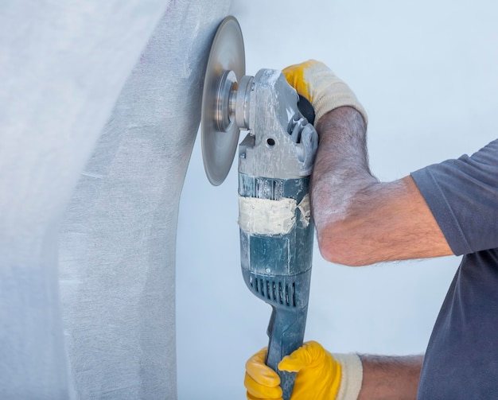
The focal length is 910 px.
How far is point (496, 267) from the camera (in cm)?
115.9
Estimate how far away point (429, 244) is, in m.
1.08
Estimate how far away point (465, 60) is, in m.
1.57
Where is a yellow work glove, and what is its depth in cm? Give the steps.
Position in the image: (321, 88)
Endpoints: (287, 67), (367, 119)
Size in the image = √((367 - 287)² + (119 - 67)²) = 95 px
Physical size ≈ 13.2 cm
Depth = focal length · physical size / size in the image = 910 · 13.2 / 95 = 126.4 cm
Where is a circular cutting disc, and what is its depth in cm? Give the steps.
Position in the image: (210, 96)
Endpoints: (213, 184), (227, 17)
Size in the image = √((227 - 213)² + (184 - 17)²) = 168 px
Physical size ≈ 22.8 cm
Depth = focal length · physical size / size in the image = 910 · 22.8 / 168 = 123.5 cm
